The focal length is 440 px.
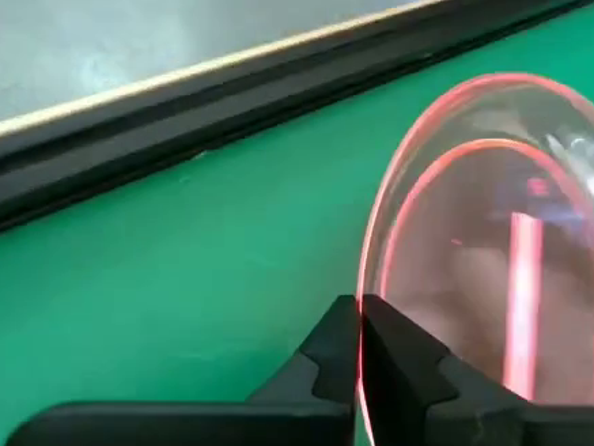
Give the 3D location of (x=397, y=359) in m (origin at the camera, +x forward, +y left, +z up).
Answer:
(0.070, -0.016, -0.022)

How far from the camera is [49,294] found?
13.2 centimetres

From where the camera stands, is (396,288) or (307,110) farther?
(307,110)

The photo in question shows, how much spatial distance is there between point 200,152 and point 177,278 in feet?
0.151

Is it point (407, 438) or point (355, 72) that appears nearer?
point (407, 438)

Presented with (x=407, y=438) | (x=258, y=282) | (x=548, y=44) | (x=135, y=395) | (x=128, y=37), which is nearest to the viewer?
(x=407, y=438)

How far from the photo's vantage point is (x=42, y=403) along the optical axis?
12.2 cm

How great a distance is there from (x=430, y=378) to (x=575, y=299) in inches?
5.66

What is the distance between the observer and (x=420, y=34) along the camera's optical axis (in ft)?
0.636

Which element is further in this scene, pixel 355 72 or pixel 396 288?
pixel 355 72

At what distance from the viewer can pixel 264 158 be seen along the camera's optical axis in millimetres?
166

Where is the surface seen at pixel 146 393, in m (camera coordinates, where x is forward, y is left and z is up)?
(0.128, 0.044, -0.050)

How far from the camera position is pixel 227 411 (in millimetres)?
35

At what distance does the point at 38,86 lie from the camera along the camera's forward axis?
0.154 metres

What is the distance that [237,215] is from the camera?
0.509ft

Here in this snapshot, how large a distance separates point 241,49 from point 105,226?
8.8cm

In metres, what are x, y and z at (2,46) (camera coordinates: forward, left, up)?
(0.157, 0.102, 0.061)

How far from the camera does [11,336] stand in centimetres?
12.6

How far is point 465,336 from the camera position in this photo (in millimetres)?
154

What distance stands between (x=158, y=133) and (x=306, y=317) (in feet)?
0.258

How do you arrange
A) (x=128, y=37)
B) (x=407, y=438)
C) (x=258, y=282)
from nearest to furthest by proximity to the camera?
1. (x=407, y=438)
2. (x=258, y=282)
3. (x=128, y=37)

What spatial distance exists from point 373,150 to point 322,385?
0.131 meters

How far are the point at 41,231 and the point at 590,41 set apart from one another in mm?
286
